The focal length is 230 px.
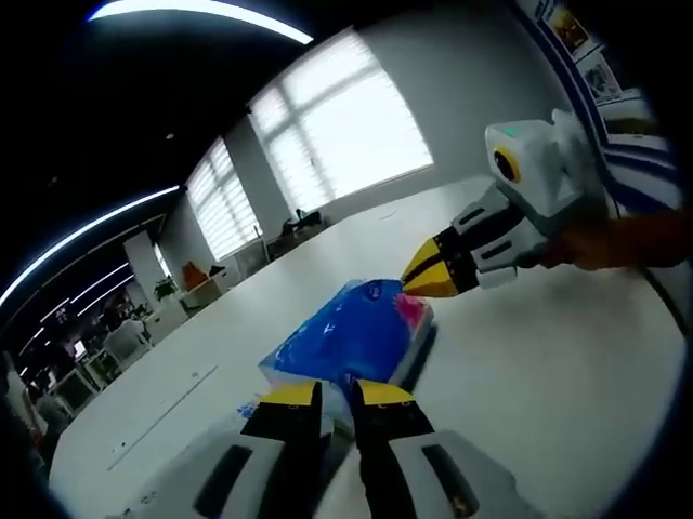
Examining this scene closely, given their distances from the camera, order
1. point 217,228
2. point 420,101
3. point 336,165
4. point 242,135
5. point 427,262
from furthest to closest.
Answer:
point 217,228
point 242,135
point 336,165
point 420,101
point 427,262

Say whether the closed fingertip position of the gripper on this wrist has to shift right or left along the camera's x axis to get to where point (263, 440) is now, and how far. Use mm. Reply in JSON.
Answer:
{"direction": "left", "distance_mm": 23}

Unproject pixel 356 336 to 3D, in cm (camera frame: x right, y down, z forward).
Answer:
(0.9, 4.2, 15.3)

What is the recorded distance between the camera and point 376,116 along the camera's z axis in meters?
1.95

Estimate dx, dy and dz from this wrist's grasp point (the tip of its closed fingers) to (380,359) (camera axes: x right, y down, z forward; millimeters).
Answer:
(28, 7, 23)

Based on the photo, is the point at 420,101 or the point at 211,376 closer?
the point at 211,376

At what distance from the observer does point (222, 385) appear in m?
0.25

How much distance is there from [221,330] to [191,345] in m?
0.10

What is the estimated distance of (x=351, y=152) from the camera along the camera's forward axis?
2.28 m

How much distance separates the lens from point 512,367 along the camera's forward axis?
0.12 metres

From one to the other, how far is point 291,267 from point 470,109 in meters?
2.09

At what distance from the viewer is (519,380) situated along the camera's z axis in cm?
10.9

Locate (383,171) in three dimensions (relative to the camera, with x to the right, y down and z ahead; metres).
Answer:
(0.427, -1.086, 2.218)

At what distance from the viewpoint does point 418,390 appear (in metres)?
0.15

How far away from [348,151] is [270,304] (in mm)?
2299

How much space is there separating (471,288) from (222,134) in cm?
427.3

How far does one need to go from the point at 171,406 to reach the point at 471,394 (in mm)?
383

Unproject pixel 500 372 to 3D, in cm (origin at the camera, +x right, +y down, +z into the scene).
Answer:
(11.2, 7.0, 12.4)

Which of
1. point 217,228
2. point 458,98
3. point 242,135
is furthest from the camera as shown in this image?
point 217,228

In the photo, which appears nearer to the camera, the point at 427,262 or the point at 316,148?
the point at 427,262

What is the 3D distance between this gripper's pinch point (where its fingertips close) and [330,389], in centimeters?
2.0

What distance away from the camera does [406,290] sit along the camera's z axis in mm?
193

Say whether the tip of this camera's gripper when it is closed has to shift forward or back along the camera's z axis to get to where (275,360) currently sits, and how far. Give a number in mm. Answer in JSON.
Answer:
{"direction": "forward", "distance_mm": 39}

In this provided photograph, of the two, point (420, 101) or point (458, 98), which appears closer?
point (458, 98)

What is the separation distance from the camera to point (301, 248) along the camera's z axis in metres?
1.22

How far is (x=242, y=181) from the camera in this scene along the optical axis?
3195 mm

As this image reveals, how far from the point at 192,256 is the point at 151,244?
1.40 metres
